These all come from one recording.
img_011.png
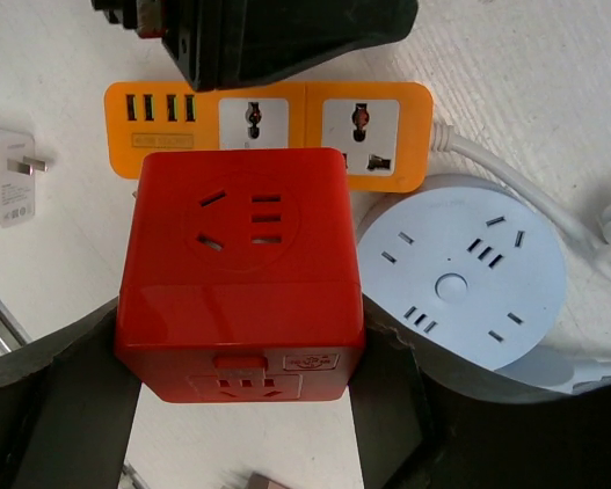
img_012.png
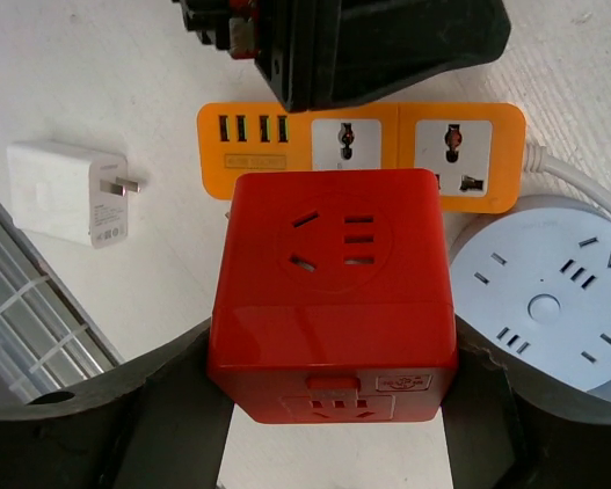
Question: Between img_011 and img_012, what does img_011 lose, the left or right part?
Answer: left

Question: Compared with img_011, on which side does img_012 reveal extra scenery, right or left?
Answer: left

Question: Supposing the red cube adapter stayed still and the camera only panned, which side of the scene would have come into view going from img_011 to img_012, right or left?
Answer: left

